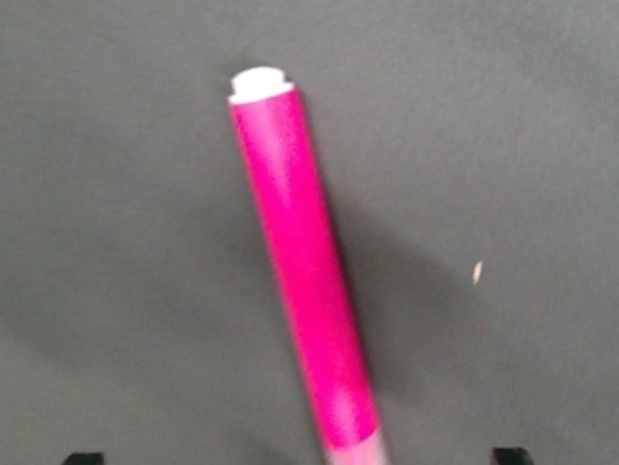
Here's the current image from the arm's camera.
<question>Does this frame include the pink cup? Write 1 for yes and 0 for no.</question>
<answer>0</answer>
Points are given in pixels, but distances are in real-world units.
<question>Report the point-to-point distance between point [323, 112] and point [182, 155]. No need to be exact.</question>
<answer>Approximately 4 cm.</answer>
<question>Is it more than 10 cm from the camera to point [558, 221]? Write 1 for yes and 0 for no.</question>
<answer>1</answer>
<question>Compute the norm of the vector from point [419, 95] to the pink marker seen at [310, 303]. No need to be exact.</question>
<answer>Approximately 6 cm.</answer>
